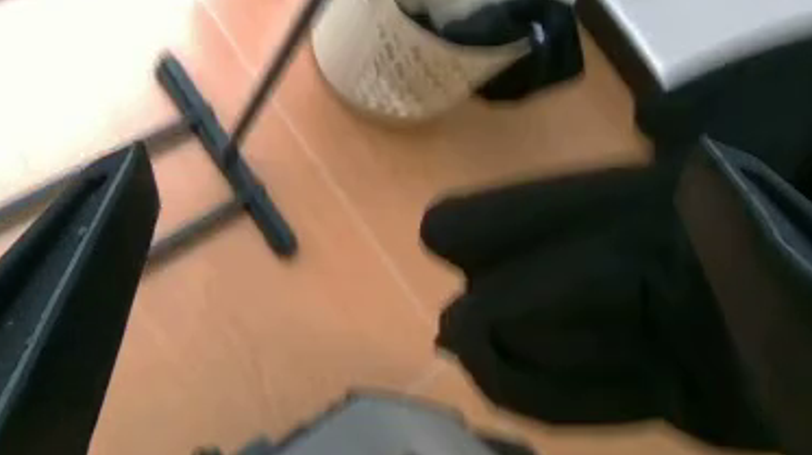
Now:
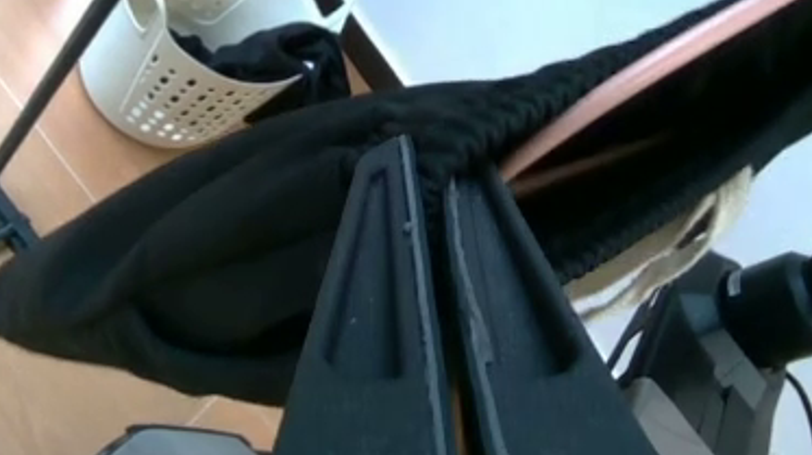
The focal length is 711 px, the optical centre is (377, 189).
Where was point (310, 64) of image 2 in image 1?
[540, 37]
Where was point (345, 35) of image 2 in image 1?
[580, 3]
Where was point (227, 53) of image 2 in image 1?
[455, 26]
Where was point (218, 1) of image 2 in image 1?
out of view
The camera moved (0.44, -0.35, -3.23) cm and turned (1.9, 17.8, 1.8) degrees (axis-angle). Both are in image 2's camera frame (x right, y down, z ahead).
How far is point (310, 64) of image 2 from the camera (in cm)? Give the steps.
Match in image 1: (540, 37)
Lens distortion: small
Without the rotation = (540, 37) rotated by (-1.9, -17.8, -1.8) degrees = (312, 63)
Parallax in x = 312 - 310 = 2 px, too small to triangulate
Estimated depth ≈ 118.8 cm
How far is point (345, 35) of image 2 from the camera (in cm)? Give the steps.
Match in image 1: (580, 3)
Lens distortion: small
Without the rotation = (580, 3) rotated by (-1.9, -17.8, -1.8) degrees = (348, 32)
Parallax in x = 348 - 345 = 3 px, too small to triangulate
Estimated depth ≈ 169.3 cm
